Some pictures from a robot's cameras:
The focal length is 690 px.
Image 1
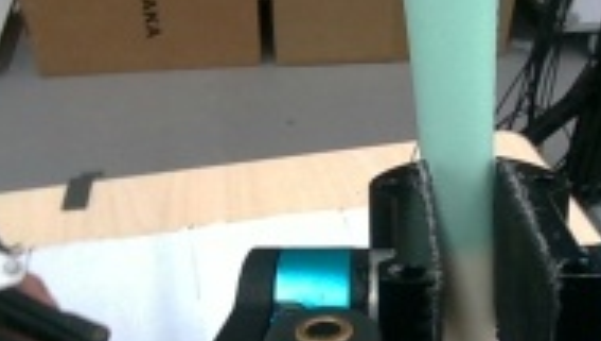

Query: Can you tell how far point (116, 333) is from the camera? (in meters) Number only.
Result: 0.50
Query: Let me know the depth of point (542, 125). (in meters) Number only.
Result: 1.47
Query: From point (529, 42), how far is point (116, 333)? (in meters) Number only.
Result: 1.95
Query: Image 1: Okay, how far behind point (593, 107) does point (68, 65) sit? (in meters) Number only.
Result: 0.61
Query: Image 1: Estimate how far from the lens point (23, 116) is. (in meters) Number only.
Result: 1.87
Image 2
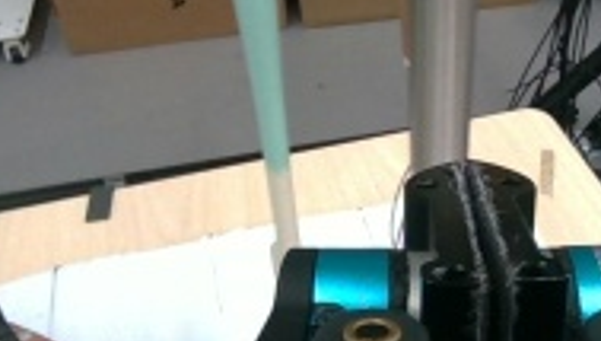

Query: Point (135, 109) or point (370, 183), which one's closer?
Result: point (370, 183)
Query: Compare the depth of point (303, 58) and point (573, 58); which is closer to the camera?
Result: point (573, 58)
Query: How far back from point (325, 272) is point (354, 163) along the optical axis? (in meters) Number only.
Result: 0.56
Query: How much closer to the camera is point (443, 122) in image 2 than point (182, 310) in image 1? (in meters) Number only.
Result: 0.31
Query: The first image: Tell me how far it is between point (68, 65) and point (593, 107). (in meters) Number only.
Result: 1.40
